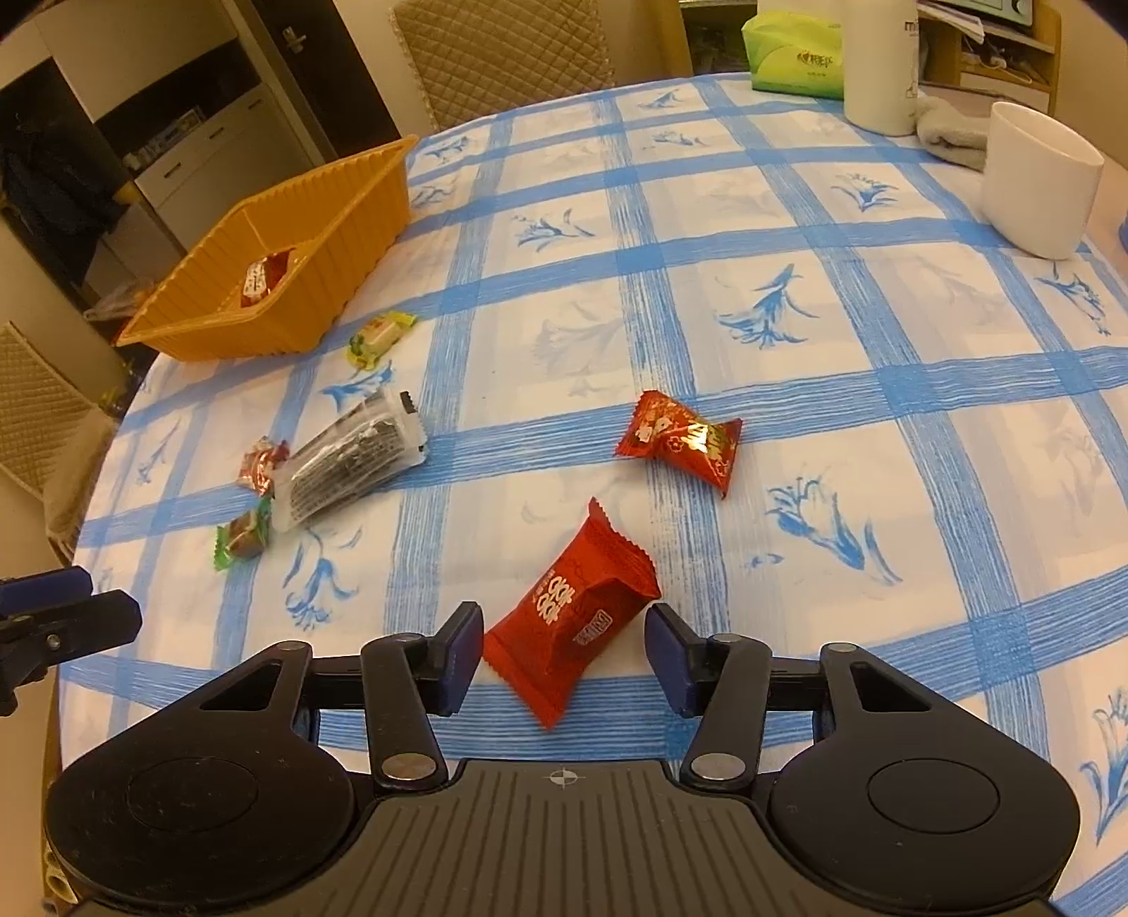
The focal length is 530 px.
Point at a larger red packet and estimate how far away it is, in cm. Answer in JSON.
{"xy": [575, 614], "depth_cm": 15.6}
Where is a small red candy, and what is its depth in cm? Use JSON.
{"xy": [680, 440], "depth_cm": 18.9}
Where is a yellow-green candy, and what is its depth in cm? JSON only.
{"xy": [381, 337], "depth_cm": 28.9}
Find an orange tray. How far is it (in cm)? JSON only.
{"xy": [338, 239], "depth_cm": 29.9}
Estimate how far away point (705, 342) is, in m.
0.235
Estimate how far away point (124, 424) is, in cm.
39.2
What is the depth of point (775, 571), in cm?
17.3
